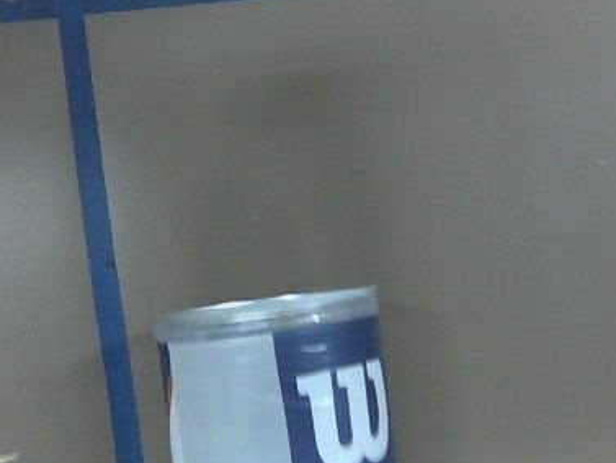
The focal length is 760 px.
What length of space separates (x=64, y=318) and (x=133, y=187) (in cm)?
5.6

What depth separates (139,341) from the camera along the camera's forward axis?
286 millimetres

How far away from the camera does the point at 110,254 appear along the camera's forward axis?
11.32 inches

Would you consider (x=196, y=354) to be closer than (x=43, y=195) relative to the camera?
Yes

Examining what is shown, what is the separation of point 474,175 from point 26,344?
182 mm

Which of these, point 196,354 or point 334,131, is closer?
point 196,354

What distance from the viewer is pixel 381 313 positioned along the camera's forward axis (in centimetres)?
29.2

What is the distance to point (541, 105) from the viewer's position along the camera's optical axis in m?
0.301

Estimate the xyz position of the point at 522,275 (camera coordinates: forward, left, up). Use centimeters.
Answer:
(29.6, -8.4, -1.7)

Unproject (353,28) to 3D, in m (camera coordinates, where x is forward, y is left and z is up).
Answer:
(0.299, -0.018, 0.079)

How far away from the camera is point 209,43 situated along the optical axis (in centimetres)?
29.6

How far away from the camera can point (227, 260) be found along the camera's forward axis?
0.290 meters

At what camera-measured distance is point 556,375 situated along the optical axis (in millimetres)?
293

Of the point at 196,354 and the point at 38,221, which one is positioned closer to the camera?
the point at 196,354

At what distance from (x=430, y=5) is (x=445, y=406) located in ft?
0.513

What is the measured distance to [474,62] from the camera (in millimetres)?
301

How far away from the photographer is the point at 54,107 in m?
0.291

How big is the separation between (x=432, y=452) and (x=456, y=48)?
0.158 m

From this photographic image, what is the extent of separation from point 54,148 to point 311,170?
0.319 ft

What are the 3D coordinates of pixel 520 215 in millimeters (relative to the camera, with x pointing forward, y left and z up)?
(298, -83, 6)

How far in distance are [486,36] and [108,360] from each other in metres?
0.192
